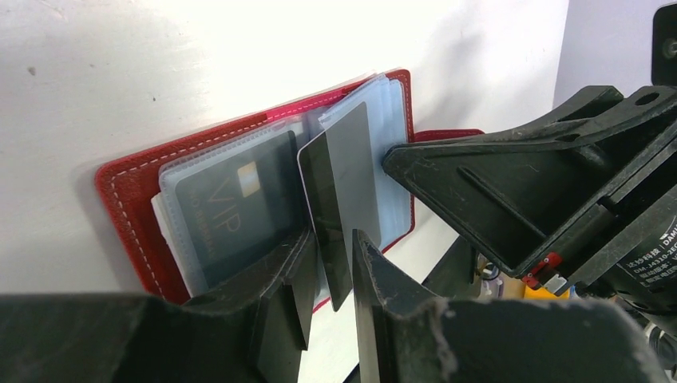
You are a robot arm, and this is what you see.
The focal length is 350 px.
Prompt: Estimate the distance between the fingertips and the dark credit card located at (x=240, y=197). A rough figure will do. Tell me briefly.
Response: 2 in, roughly.

Prompt: Is the pointing axis of your fingers within 0.41 in of the grey credit card located at (x=334, y=159)? (Y/N)
Response: N

Prompt: Tell me the gap between the fingertips and the dark red card holder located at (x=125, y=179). A rough figure will do. Tell me briefly.
Response: The gap is 3 in.

